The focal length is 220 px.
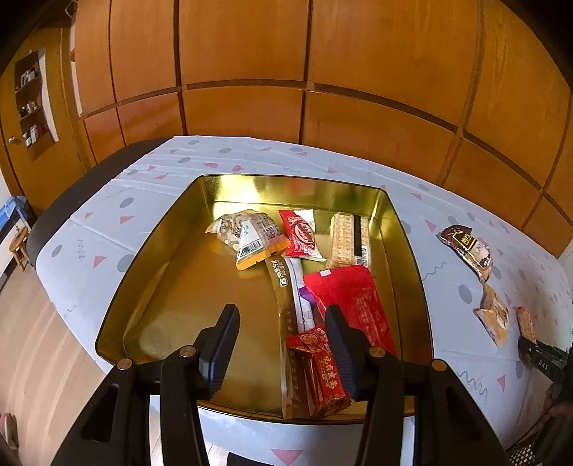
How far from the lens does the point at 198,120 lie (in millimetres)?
548

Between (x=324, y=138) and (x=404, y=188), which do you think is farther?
(x=324, y=138)

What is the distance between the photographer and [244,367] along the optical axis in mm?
172

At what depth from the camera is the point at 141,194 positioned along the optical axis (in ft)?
1.163

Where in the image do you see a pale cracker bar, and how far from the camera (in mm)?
[349, 240], 251 mm

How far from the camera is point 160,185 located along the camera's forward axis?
37.1cm

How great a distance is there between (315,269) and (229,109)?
1.675 feet

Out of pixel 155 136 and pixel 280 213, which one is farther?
pixel 155 136

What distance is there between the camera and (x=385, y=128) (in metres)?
0.416

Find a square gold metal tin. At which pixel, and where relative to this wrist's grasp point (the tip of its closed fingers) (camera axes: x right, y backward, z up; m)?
[172, 287], offset (-0.123, -0.092, -0.008)

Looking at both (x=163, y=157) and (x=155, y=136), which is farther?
(x=155, y=136)

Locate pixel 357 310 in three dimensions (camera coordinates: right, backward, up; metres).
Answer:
(0.062, -0.168, -0.050)

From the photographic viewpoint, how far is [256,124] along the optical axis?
51.4cm

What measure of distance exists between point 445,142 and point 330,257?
44.3 cm

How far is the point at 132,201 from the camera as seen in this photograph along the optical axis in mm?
340

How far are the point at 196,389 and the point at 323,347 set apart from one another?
11.7 cm

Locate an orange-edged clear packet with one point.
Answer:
(251, 237)

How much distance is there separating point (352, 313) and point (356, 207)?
183 millimetres

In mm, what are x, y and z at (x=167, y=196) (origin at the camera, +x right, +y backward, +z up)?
(-202, -344, 91)

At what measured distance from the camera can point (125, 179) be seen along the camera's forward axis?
398 mm
